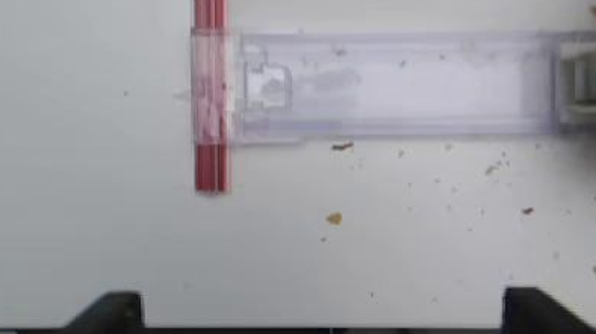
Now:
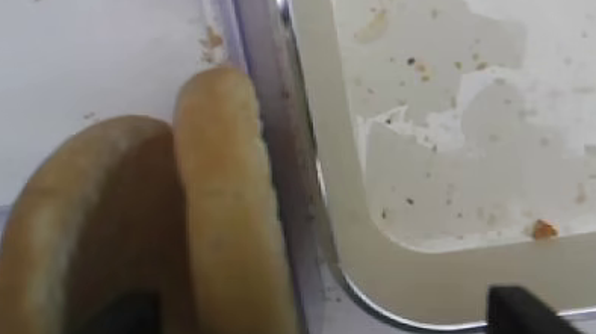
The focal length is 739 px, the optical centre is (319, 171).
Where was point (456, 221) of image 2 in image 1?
out of view
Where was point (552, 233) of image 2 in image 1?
out of view
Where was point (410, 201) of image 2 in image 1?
out of view
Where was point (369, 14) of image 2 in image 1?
out of view
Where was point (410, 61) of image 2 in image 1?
out of view
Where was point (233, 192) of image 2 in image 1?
out of view
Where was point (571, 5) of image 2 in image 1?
out of view
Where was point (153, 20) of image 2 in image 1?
out of view
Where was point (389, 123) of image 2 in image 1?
out of view
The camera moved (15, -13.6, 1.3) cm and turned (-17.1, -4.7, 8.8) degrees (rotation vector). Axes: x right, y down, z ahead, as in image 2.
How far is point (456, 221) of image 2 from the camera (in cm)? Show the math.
Same point in image 1: out of view, so can't triangulate
Depth ≈ 20.2 cm
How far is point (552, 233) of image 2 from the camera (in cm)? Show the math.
Same point in image 1: out of view, so can't triangulate
Depth ≈ 20.3 cm
